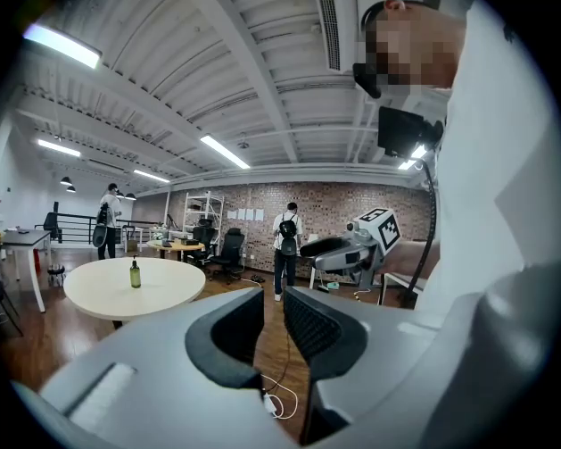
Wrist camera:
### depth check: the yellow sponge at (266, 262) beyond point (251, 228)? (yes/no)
This image doesn't seem to have a yellow sponge in it.

